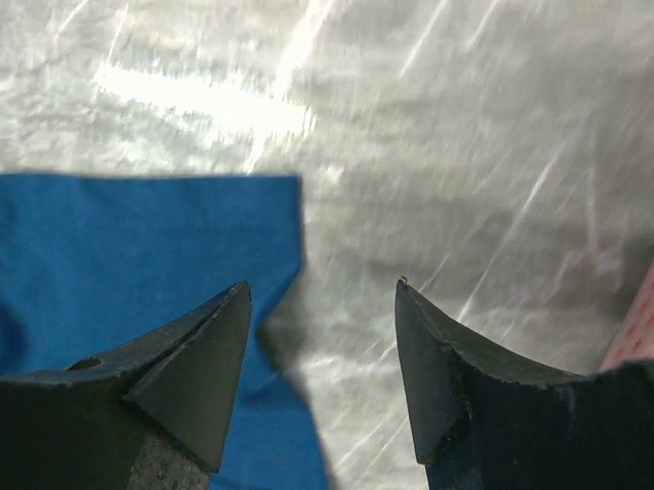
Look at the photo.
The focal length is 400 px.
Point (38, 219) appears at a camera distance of 0.202 metres.
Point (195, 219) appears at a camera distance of 0.189 metres.
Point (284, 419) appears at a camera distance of 0.213 metres.
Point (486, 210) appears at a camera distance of 0.167 metres.
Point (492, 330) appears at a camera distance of 0.182 metres.
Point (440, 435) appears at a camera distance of 0.083 metres.
